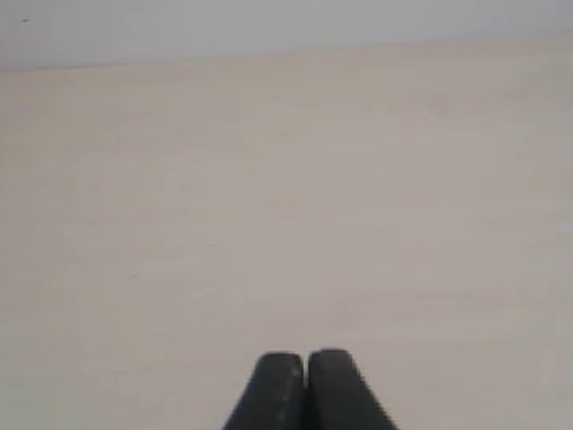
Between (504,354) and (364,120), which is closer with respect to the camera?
(504,354)

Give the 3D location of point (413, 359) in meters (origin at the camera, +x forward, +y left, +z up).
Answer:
(0.388, -0.061, -0.070)

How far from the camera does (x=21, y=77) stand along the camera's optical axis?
0.665 m

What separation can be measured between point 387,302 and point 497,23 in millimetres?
375

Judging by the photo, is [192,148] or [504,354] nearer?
[504,354]

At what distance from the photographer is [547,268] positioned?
44.4 cm

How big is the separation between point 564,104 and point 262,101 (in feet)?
0.757

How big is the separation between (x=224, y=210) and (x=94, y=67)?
9.90 inches

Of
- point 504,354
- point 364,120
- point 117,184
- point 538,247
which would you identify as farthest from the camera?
point 364,120

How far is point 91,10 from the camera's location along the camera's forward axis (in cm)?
65.3

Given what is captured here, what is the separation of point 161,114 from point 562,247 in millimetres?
306

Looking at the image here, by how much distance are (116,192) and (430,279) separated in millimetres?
209

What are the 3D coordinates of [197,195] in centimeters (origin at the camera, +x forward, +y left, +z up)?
(51.0, 5.7, 1.3)

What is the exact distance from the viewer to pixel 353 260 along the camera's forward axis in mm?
452

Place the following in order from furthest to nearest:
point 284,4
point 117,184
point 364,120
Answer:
point 284,4, point 364,120, point 117,184

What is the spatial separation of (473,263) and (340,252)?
0.075 m

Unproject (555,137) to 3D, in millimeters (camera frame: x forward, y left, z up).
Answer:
(566, -191, 55)

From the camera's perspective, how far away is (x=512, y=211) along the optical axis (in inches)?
19.31

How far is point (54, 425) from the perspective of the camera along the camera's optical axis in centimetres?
35.7

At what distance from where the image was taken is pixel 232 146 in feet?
1.839

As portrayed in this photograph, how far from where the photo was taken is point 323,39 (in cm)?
69.0

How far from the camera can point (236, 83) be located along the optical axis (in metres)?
0.645

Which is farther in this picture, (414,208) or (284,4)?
(284,4)
